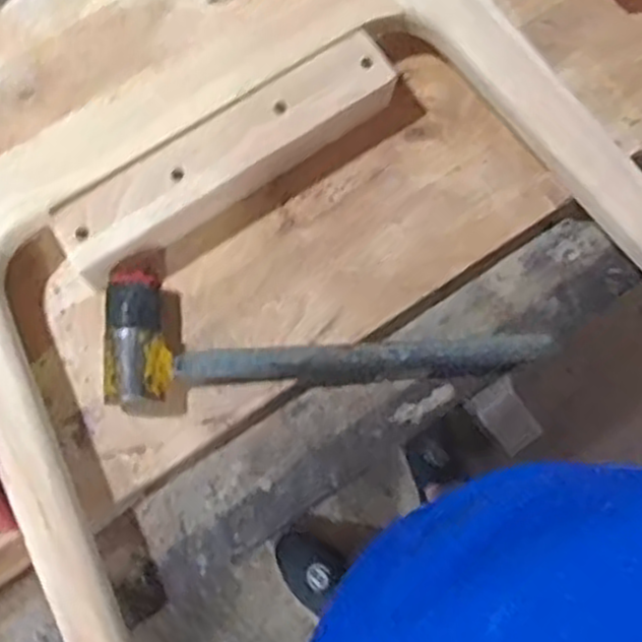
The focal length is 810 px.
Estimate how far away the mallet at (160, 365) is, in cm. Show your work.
Edges: (103, 337), (549, 337)
Real span: about 33.8 cm
Apparent span = 549 - 103 = 446 px
Distance from the camera = focal length * real span / apparent span = 810 * 33.8 / 446 = 61.4 cm
